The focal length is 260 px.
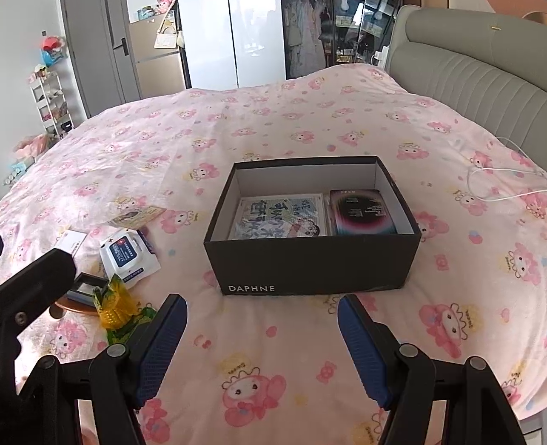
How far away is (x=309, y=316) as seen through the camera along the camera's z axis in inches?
14.08

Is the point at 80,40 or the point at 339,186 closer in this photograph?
the point at 339,186

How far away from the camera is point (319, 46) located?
1707mm

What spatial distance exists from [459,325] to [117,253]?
0.590m

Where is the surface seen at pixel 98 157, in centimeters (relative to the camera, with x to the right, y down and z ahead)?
(-66.6, -25.3, 82.0)

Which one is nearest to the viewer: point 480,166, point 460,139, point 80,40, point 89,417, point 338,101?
point 89,417

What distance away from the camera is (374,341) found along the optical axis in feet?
0.254

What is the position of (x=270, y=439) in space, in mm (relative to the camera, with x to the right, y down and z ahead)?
(0, 246, 223)

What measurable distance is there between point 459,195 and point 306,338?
41.7cm

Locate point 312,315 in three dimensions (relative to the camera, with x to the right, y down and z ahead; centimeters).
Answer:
(5.7, 13.3, 35.7)

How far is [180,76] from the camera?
1.880m

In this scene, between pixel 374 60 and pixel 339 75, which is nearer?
pixel 339 75

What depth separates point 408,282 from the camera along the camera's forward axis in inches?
14.30

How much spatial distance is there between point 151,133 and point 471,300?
1.102 meters

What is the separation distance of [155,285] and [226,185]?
0.718ft

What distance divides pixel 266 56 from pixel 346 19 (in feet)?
2.388

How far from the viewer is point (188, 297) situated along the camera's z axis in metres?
0.386

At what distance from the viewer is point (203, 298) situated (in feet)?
1.267

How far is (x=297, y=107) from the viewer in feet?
3.379

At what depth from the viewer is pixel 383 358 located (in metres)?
0.068

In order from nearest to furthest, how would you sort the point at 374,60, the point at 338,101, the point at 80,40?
the point at 338,101 → the point at 374,60 → the point at 80,40

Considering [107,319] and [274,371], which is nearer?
[274,371]

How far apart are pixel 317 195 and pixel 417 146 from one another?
0.333m
